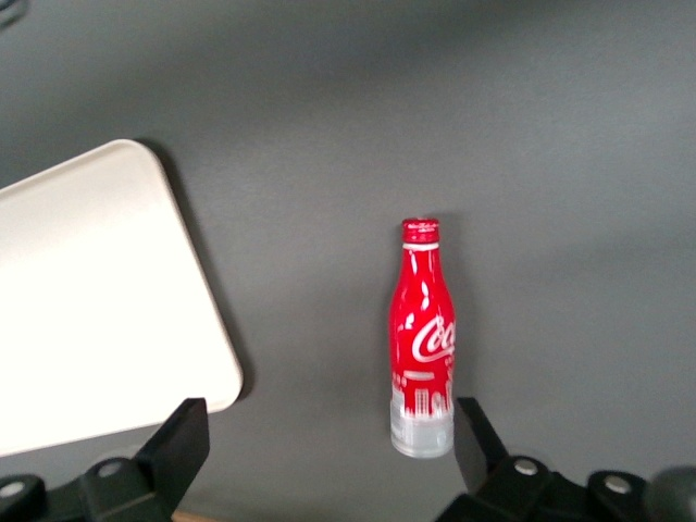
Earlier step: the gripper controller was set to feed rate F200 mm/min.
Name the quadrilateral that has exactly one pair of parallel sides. A trapezoid (trapezium in British English).
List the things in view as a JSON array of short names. ["red Coca-Cola bottle", "white tray-like object with rounded corners", "black gripper fingers", "grey surface"]
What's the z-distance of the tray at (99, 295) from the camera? Around 40.4 cm
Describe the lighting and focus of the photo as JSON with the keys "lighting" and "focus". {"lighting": "uneven, with a bright, washed-out area at the left and darker grey areas elsewhere", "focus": "slightly soft, but the main objects are clear"}
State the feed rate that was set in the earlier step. The feed rate was set to F200 mm/min.
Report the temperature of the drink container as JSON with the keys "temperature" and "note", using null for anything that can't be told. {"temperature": null, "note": "The temperature can't be told from a photo."}
